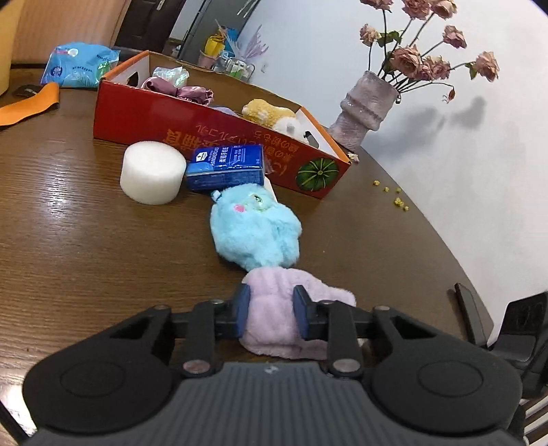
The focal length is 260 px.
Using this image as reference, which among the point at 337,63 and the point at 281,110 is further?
the point at 337,63

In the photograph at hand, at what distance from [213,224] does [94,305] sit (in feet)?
0.36

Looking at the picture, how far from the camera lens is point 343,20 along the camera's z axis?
1.02 m

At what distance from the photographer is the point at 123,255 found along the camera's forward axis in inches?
6.35

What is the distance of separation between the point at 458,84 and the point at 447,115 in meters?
0.12

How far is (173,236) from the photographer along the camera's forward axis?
0.645 feet

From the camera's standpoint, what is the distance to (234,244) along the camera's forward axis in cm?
18.6

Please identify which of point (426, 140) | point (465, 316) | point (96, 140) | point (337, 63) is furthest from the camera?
point (337, 63)

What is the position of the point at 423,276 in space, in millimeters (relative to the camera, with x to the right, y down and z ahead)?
(259, 81, 385)

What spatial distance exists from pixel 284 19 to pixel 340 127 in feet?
5.22

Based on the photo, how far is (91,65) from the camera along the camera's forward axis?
0.27 meters

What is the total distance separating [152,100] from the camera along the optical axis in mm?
211

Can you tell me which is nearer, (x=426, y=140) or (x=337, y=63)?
(x=426, y=140)

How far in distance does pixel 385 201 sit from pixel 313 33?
1.32 metres

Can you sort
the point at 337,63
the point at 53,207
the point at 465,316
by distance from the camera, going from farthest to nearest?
the point at 337,63 → the point at 465,316 → the point at 53,207

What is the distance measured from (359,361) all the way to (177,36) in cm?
480.0

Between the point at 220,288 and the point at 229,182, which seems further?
the point at 229,182

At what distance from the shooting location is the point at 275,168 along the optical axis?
31.5 centimetres

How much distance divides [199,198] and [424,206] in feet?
2.32

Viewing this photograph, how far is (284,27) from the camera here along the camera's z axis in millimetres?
1512

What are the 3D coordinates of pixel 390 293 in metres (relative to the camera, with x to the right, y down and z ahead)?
(0.149, 0.082, 0.294)

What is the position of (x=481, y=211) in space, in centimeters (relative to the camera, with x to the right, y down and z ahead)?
(57.6, -4.9, 53.4)

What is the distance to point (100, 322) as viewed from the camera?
121mm
